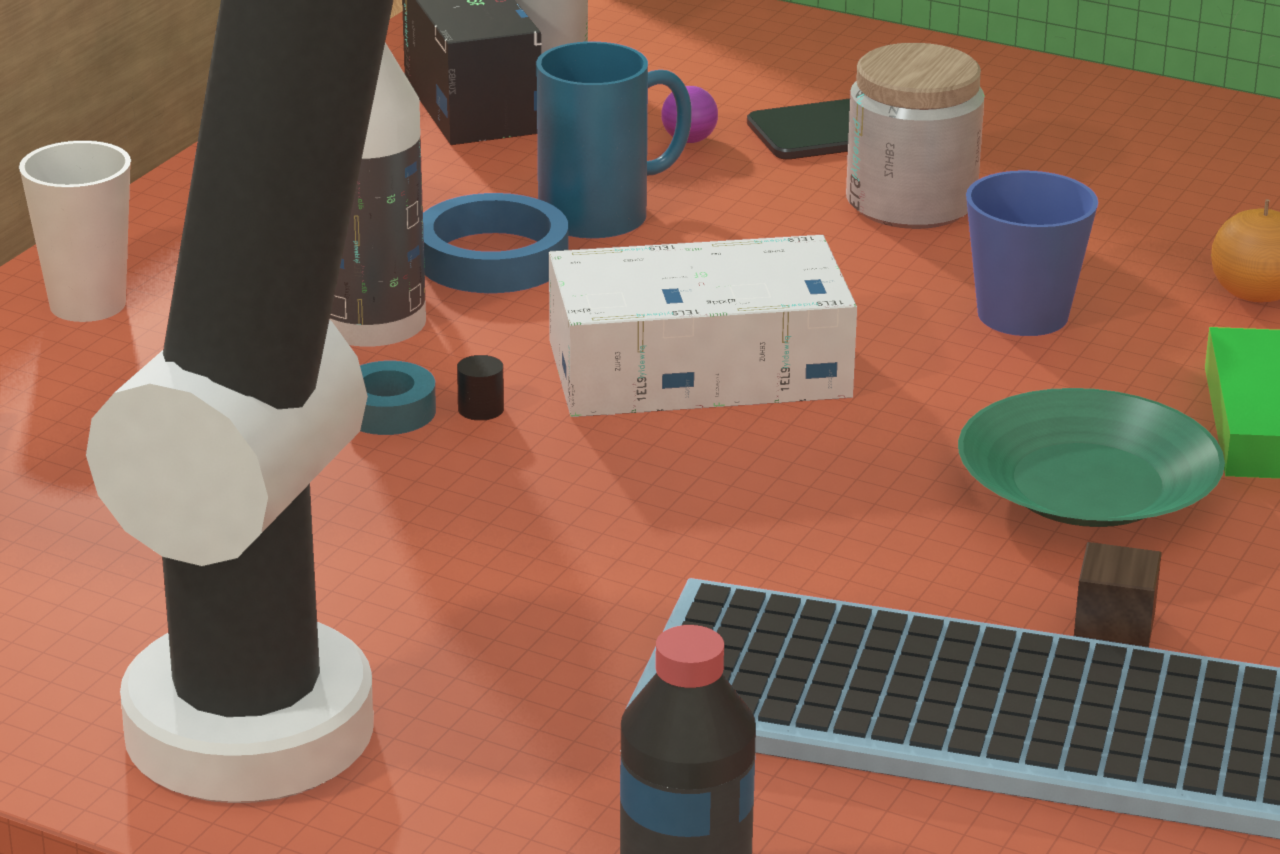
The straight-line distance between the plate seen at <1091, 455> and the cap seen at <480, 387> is 0.36 meters.
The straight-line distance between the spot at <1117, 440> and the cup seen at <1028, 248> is 0.15 meters.
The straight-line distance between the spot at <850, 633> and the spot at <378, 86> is 0.47 meters.
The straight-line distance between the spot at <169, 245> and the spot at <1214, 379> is 0.68 meters.
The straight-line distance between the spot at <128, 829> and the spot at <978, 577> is 0.48 meters.
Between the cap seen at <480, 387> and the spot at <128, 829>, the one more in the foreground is the spot at <128, 829>.
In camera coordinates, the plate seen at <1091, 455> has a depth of 1.77 meters.
